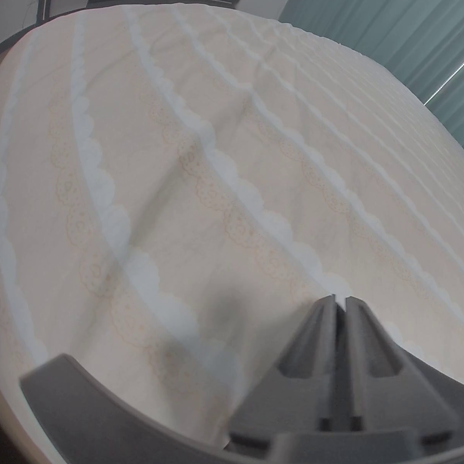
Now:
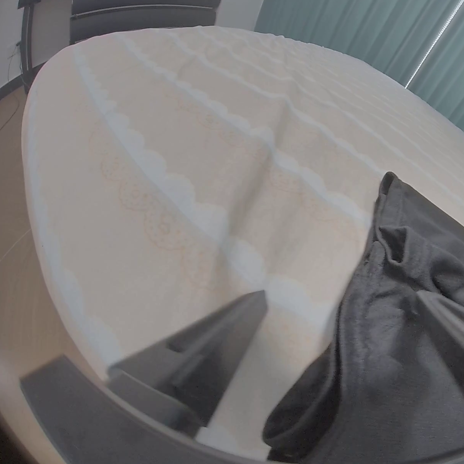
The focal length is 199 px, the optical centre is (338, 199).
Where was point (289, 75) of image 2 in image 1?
[255, 77]
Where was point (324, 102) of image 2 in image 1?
[283, 129]
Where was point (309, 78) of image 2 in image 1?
[288, 84]
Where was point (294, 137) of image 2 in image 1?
[178, 217]
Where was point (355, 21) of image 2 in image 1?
[386, 23]
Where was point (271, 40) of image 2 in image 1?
[269, 26]
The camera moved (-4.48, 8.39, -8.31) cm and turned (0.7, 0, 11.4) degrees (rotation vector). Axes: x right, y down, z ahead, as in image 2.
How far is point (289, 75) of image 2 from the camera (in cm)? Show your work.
Same point in image 1: (255, 77)
Lens distortion: too large to triangulate
Estimated depth ≈ 29.1 cm
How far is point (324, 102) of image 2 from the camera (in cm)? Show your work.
Same point in image 1: (283, 129)
Lens distortion: too large to triangulate
Estimated depth ≈ 26.7 cm
